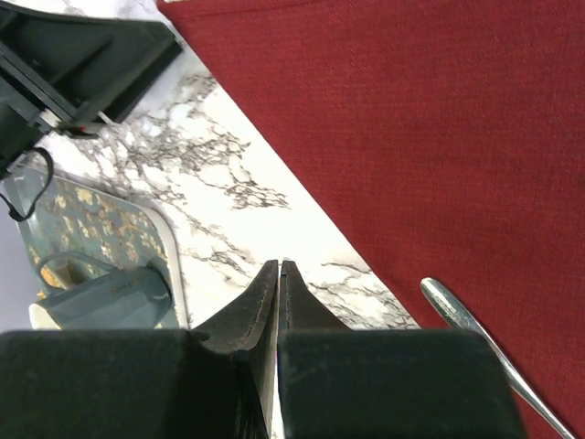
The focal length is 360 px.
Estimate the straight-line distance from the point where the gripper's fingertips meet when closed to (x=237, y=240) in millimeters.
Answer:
166

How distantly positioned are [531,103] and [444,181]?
0.052 meters

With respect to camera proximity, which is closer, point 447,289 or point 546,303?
point 546,303

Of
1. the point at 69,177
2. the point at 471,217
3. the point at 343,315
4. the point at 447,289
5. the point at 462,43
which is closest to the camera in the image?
the point at 462,43

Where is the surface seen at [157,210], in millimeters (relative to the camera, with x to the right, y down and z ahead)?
(-141, -11, 369)

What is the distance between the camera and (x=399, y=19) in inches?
6.97

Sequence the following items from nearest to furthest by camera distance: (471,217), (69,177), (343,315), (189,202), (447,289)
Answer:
(471,217)
(447,289)
(343,315)
(189,202)
(69,177)

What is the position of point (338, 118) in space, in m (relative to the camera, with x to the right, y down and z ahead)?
(0.026, -0.062, 0.214)

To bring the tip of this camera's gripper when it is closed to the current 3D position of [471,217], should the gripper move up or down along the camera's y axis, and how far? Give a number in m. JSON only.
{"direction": "up", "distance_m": 0.022}

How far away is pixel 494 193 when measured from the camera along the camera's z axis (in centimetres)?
17.7

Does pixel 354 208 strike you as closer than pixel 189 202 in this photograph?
Yes

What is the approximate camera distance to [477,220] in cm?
18.7

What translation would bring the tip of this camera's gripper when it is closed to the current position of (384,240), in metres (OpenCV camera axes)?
(0.062, -0.008, 0.074)

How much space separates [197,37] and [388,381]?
10.66 inches

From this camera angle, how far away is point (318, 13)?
0.200m

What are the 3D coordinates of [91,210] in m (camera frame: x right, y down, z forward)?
(-0.256, -0.013, 0.450)

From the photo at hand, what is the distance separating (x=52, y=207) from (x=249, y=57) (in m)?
0.447

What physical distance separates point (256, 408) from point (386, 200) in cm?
16.7

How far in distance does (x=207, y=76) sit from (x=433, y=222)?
0.631 feet

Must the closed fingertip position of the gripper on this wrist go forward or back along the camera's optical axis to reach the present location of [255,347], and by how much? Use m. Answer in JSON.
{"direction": "back", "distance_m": 0.109}

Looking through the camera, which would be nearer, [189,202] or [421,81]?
[421,81]

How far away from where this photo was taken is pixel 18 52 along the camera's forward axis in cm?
21.0

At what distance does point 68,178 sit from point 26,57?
0.298m

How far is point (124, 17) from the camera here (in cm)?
30.2

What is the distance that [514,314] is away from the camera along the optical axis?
0.191 meters

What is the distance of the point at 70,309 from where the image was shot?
31.6 cm

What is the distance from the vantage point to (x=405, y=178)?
20.2 cm
